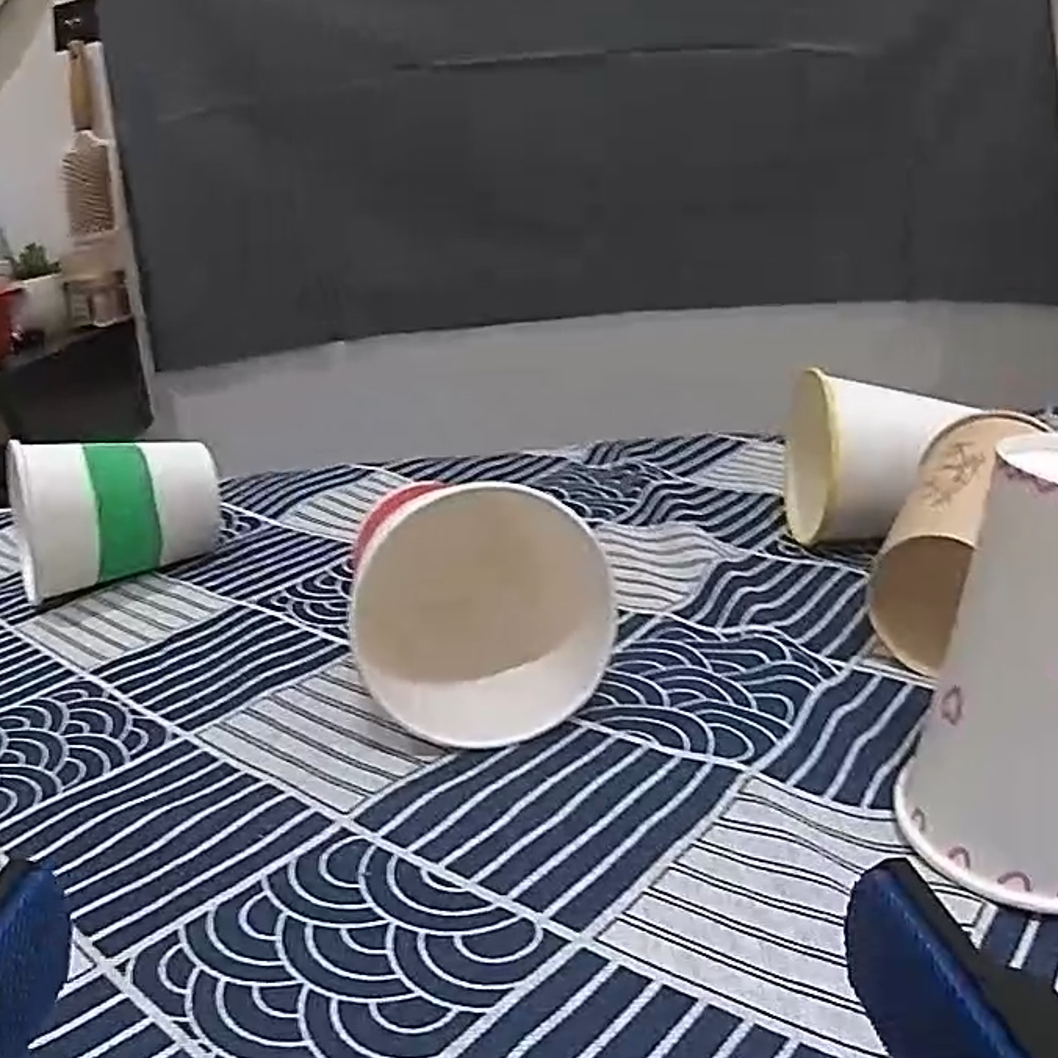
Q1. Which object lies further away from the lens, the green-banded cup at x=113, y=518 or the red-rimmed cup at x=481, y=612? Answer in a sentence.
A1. Out of the green-banded cup at x=113, y=518 and the red-rimmed cup at x=481, y=612, the one further from the camera is the green-banded cup.

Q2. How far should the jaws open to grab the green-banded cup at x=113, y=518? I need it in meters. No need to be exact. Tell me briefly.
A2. The green-banded cup at x=113, y=518 has a width of 0.06m.

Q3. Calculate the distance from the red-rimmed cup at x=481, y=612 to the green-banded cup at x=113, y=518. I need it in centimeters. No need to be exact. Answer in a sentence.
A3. The distance separating the red-rimmed cup at x=481, y=612 and the green-banded cup at x=113, y=518 is roughly 20cm.

